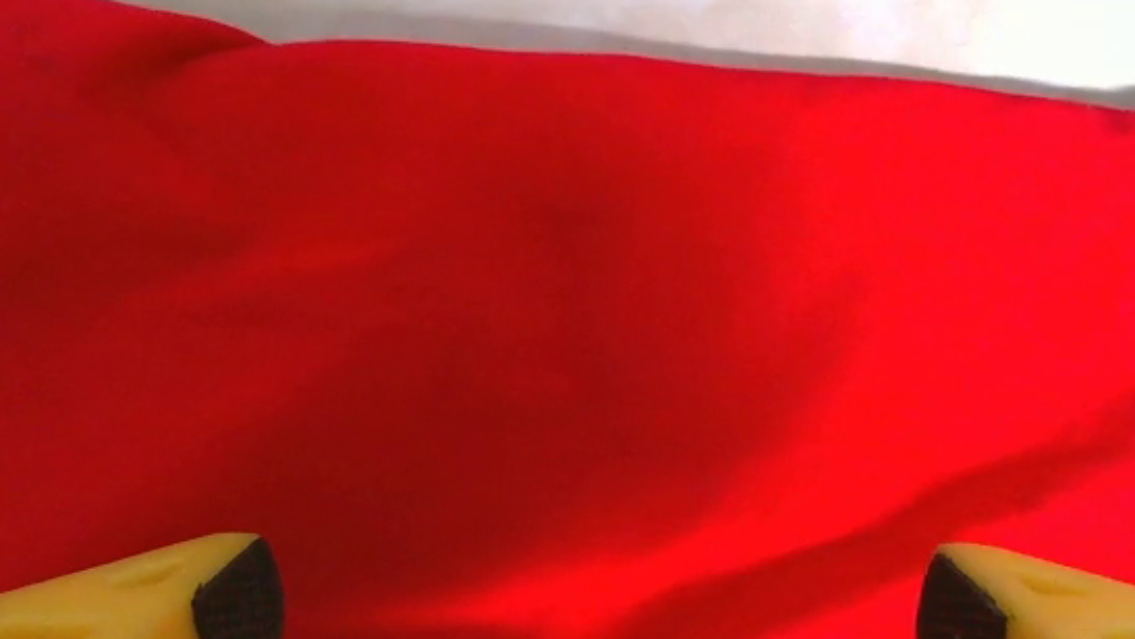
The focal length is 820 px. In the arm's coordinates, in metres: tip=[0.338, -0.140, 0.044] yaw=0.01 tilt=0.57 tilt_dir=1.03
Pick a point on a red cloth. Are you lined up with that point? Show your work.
Red cloth: at (602, 378)
Spot straight below the gripper: (548, 529)
Gap right in the image ≈ 0.008 m
Gap up in the image ≈ 0.021 m
Image right, in the arm's axes = (cos(yaw), sin(yaw)) = (cos(0.01), sin(0.01)) = (1.000, 0.010)
Image up, in the arm's axes = (-sin(yaw), cos(yaw)) = (-0.010, 1.000)
Move = gap right × image right + gap up × image up = 0.008 × (1.000, 0.010) + 0.021 × (-0.010, 1.000) = (0.008, 0.021) m
New position = tip + move = (0.338, -0.140) + (0.008, 0.021) = (0.346, -0.119) m
Distance to move = √(0.008² + 0.021²) = 0.022 m
Lined up (within 0.02 m)? 0.022 ≥ 0.02, so no
